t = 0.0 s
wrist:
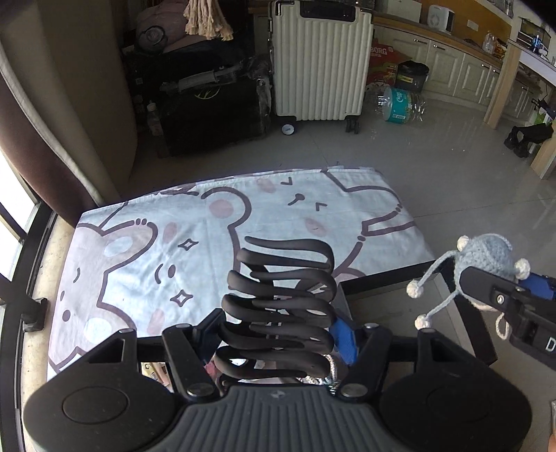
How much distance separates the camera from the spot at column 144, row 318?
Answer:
about 35.3 cm
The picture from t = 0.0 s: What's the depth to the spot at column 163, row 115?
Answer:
about 71.7 cm
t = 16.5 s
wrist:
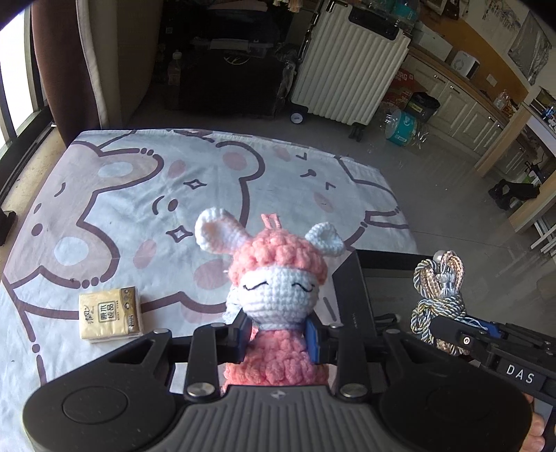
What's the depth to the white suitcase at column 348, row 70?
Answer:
about 74.1 cm
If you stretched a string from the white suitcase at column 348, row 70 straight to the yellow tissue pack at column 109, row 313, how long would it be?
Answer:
about 99.1 cm
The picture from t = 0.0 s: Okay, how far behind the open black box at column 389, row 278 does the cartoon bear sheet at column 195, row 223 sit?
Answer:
about 12.3 cm
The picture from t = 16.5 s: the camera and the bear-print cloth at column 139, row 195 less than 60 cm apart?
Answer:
yes
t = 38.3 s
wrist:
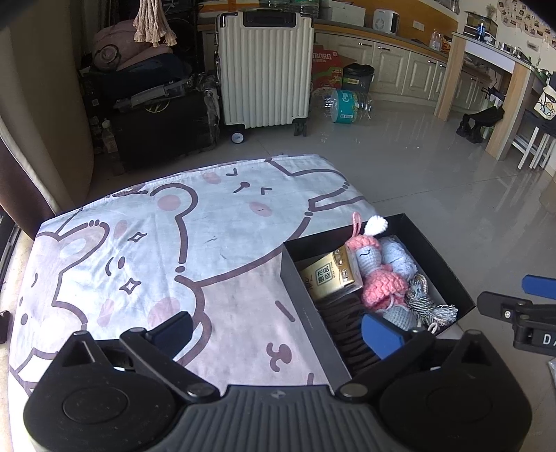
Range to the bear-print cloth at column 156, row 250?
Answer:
about 38.0 cm
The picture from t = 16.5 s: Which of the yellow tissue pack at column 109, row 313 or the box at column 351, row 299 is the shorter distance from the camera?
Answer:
the yellow tissue pack
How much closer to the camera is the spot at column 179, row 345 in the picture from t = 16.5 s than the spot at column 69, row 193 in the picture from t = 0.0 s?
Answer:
34.1 cm
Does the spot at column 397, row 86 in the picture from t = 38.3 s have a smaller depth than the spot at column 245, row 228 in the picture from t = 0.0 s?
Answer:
no
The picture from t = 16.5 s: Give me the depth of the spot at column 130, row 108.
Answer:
about 61.0 cm
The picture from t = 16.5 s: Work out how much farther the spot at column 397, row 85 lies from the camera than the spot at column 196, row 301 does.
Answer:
about 72.9 cm
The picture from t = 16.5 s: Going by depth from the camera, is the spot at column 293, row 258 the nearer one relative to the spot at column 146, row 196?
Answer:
yes
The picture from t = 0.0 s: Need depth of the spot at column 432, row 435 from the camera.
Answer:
about 3.9 cm
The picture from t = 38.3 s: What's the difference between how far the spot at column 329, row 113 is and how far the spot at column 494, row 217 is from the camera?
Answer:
about 36.5 cm
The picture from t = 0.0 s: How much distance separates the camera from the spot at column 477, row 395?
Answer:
about 4.6 cm
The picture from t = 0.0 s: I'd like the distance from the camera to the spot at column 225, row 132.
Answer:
about 82.5 cm
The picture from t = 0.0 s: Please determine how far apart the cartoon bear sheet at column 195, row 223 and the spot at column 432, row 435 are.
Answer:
about 46.8 cm
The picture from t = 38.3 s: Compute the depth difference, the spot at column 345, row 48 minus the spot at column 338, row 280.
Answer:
about 87.6 cm
